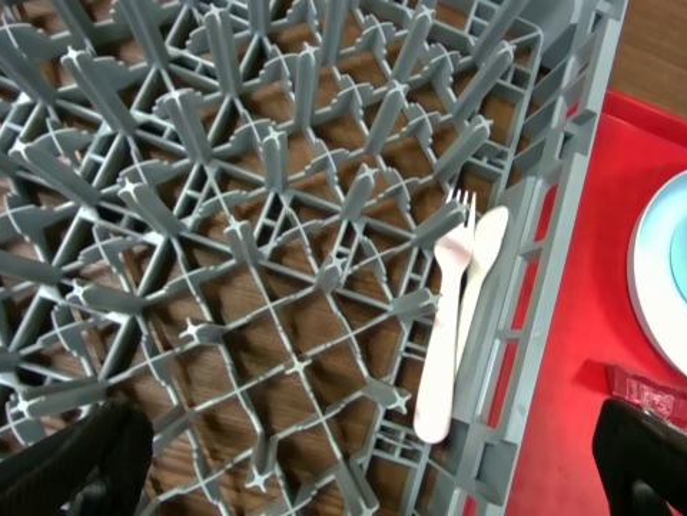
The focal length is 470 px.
Operator: gripper pushed 10 cm where it points... still short of the white fork located at (x=447, y=330)? True or false?
Robot: True.
Operator: What side-to-side motion aligns the claw with the white fork located at (x=447, y=330), in centimeters?
Robot: Right by 5 cm.
